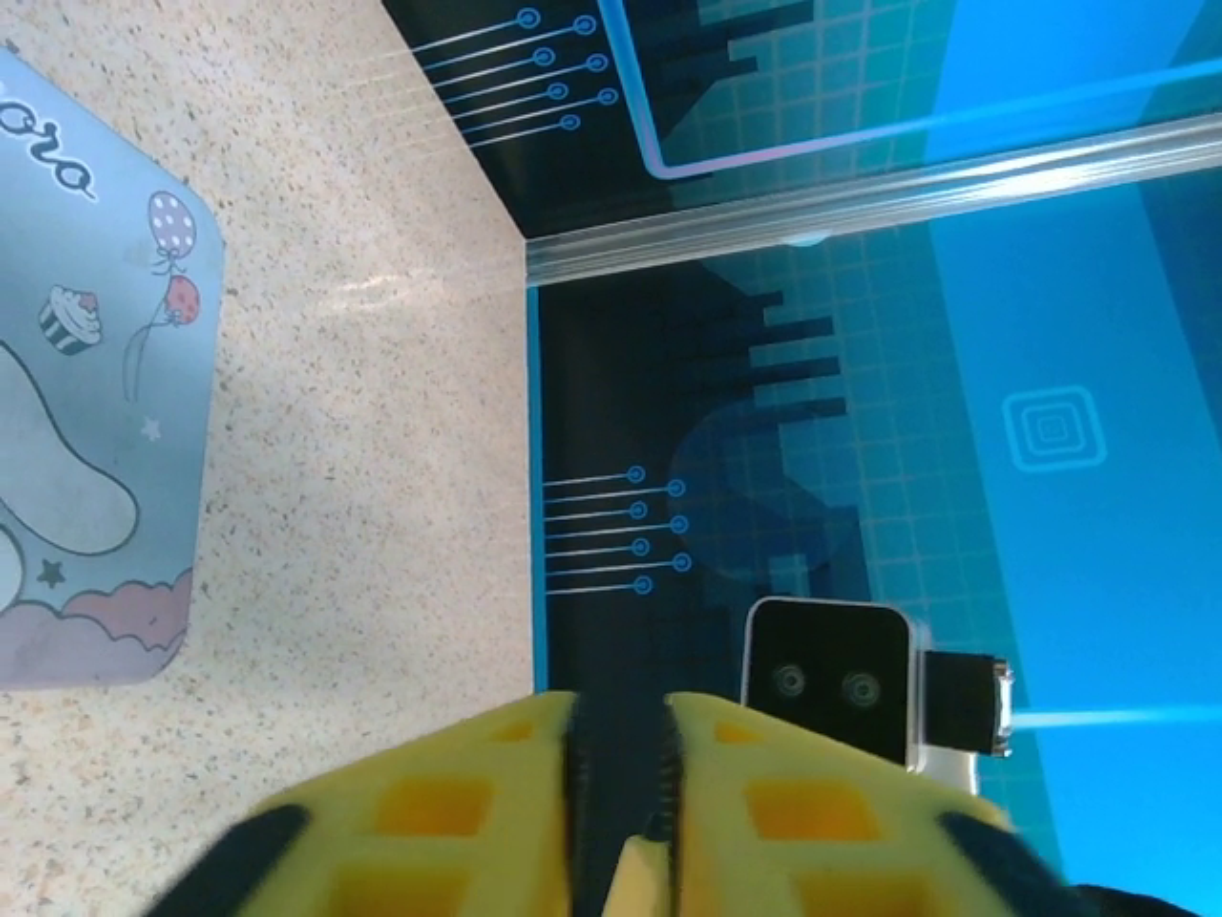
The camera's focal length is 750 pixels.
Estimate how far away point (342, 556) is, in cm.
38.4
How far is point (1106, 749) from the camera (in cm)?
58.8
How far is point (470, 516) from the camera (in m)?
0.555
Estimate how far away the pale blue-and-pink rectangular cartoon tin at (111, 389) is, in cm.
17.4
